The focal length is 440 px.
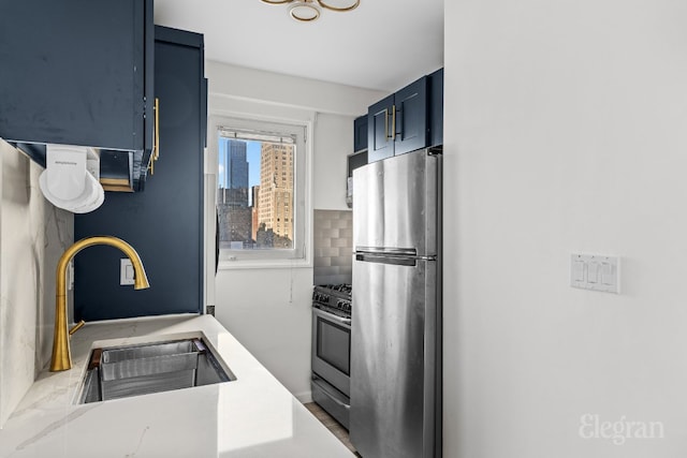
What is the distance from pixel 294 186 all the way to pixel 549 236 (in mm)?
2392

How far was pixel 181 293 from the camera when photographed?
6.79 feet

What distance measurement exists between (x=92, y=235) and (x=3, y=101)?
1.08 m

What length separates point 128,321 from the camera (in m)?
1.93

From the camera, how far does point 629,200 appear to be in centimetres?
123

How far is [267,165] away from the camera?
3494 mm

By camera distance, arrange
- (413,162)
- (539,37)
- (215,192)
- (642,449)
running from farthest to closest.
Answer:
1. (215,192)
2. (413,162)
3. (539,37)
4. (642,449)

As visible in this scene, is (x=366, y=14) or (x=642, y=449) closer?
(x=642, y=449)

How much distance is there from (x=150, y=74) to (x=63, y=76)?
0.64 ft

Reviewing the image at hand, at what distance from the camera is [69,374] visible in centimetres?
119

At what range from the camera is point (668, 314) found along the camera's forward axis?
1.14m

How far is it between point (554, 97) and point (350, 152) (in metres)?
2.34

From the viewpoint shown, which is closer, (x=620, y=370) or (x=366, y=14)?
(x=620, y=370)

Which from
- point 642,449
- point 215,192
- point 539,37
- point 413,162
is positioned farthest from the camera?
point 215,192

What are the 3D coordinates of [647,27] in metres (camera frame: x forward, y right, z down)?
(1.19, 0.83, -0.55)

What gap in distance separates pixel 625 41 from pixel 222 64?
2.62 metres

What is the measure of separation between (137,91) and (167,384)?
0.96m

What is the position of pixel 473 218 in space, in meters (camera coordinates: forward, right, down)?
(1.80, 0.54, -0.04)

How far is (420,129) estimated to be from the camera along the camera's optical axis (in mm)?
2711

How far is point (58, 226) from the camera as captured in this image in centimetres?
150

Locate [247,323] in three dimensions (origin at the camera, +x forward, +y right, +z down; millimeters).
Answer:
(3287, -726, 714)

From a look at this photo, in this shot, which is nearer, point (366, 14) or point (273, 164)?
point (366, 14)

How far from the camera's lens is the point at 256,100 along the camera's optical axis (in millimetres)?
3283
